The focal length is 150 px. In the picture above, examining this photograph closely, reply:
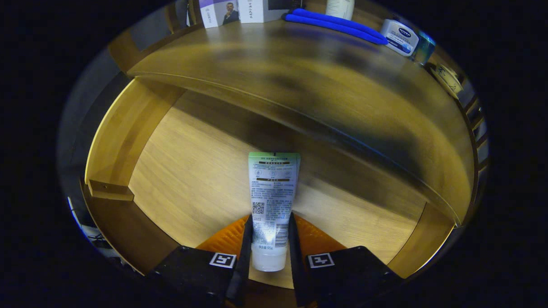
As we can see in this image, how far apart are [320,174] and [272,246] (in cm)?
10.2

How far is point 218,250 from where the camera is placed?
2.80 inches

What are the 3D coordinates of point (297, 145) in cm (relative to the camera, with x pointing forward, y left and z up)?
(17.2, -2.7, 1.1)

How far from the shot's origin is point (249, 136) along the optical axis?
0.579ft

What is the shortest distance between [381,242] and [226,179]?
232 mm

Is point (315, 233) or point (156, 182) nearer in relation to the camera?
point (315, 233)

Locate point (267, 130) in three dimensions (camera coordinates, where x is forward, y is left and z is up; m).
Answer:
(0.179, 0.007, 0.033)

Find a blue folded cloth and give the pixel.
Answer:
(337, 26)

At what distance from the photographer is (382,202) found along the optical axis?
5.72 inches

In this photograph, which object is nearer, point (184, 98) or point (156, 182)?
point (156, 182)

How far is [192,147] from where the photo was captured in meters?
0.173

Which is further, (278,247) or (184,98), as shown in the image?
(184,98)

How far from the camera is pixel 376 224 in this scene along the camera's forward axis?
0.135 m

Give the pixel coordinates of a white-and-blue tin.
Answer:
(400,37)

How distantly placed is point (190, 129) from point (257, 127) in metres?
0.096

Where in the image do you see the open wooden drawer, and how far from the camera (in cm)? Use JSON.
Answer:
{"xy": [185, 171], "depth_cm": 16.2}

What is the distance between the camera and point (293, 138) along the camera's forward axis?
0.175 metres

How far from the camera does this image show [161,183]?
156 millimetres

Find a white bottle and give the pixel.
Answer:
(340, 3)

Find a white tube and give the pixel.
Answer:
(273,189)

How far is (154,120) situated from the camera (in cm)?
17.3

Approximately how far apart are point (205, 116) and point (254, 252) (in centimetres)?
20.3
